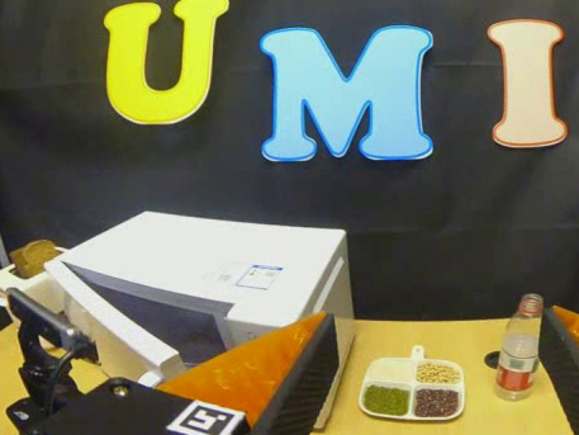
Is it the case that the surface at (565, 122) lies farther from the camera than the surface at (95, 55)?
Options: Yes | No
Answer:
No
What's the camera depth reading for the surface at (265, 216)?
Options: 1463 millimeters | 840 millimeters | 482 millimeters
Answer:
840 millimeters
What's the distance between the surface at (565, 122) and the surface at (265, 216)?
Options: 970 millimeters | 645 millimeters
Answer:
645 millimeters
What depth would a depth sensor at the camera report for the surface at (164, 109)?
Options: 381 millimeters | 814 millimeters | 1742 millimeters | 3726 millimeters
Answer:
814 millimeters
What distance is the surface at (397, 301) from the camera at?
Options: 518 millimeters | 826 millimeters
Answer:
826 millimeters
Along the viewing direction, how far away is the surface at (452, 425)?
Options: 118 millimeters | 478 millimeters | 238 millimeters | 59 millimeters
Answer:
478 millimeters
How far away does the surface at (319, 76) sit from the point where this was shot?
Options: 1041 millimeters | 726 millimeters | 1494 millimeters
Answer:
726 millimeters
